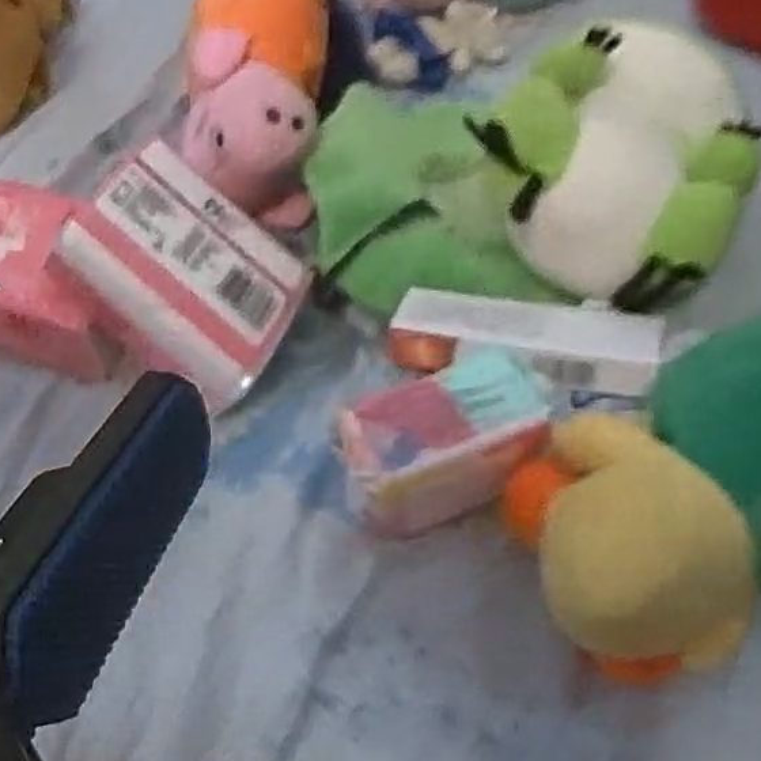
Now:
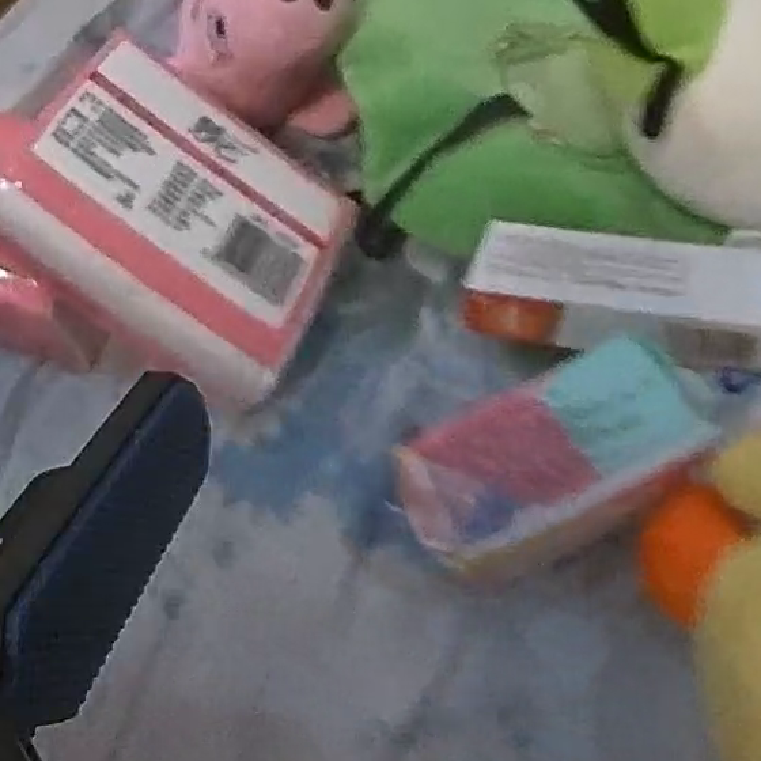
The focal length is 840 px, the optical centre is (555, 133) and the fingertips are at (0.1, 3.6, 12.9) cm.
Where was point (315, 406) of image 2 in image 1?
[275, 414]
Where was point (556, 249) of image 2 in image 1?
[456, 306]
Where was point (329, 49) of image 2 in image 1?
[297, 161]
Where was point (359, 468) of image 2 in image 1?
[307, 454]
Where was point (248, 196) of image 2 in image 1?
[240, 254]
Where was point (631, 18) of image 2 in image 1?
[508, 142]
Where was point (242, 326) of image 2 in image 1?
[233, 341]
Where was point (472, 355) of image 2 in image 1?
[393, 382]
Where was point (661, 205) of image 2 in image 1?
[532, 282]
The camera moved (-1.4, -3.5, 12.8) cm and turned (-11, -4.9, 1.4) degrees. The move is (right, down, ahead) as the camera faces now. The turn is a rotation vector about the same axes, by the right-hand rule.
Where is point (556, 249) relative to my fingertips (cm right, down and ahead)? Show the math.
Match in image 1: (456, 306)
Lens distortion: small
With the camera's turn undone = (456, 306) rotated by (11, 4.9, -1.4) degrees = (532, 143)
Shift in y = 143 - 249 = -106 px
Pixels from centre = 143 - 133 = 10 px
Depth = (focal length × move down - pixels from centre × move ahead) / shift = (840 × (-3.5) - 10 × 12.8) / (-106) = (-2940 - 128) / (-106) = -3068 / (-106) = 28.9 cm
Right of the camera = (x - centre x) × depth / focal length = (556 - 555) × 28.9 / 840 = 0.0 cm
Down from the camera = (y - centre y) × depth / focal length = (249 - 133) × 28.9 / 840 = 4.0 cm
From the fingertips = (right, down, depth) - fingertips = (0.0, 4.0, 28.9) - (0.1, 3.6, 12.9) = (-0.1, 0.4, 16.0) cm
Between the fingers? no
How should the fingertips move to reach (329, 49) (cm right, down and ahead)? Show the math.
Match in image 1: (297, 161)
Lens distortion: too large to triangulate
Depth by eye ≈ 32.1 cm
Right of the camera ≈ -8.9 cm
Down from the camera ≈ -3.3 cm
From the fingertips = (right, down, depth) - fingertips = (-8.9, -3.3, 32.1) - (0.1, 3.6, 12.9) = (-9.0, -6.9, 19.2) cm
Between the fingers? no
